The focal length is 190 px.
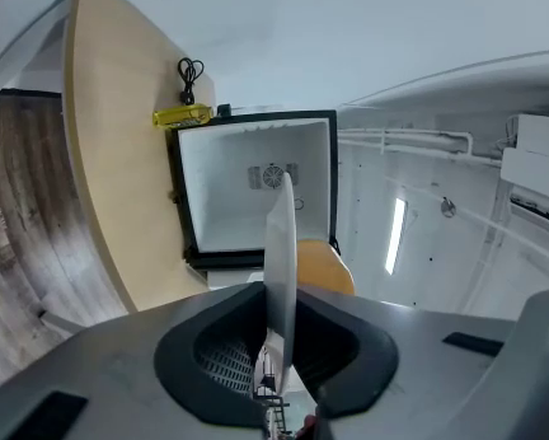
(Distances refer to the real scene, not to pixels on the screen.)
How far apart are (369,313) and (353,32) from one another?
798 mm

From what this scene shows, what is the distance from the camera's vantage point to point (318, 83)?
3.695ft

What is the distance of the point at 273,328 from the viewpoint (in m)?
0.101

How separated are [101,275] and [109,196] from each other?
0.464ft

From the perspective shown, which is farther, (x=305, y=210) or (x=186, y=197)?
(x=305, y=210)

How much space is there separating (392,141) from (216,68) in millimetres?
2319

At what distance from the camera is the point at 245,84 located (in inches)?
41.57

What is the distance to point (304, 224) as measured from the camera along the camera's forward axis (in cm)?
68.7

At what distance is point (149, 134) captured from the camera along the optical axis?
0.369 metres

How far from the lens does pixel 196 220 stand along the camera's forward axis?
550 mm

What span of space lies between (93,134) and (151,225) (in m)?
0.232

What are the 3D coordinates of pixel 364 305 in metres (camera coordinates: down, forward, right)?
(0.039, 0.081, 0.040)

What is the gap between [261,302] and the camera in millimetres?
105

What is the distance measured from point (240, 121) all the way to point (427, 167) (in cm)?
305.2

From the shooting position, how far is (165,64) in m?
0.393

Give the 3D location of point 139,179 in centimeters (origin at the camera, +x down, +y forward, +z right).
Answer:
(-7.6, 34.3, -28.4)

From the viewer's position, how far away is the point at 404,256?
3189mm

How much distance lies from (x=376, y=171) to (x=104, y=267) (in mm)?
4258

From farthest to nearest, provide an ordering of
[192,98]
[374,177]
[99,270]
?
[374,177], [192,98], [99,270]

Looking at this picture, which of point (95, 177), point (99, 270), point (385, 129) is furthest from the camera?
point (385, 129)

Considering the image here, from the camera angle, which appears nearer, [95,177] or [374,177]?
[95,177]

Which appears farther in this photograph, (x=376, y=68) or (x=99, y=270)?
(x=376, y=68)

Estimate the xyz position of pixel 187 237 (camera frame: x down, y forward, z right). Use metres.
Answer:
(0.060, 0.578, -0.274)
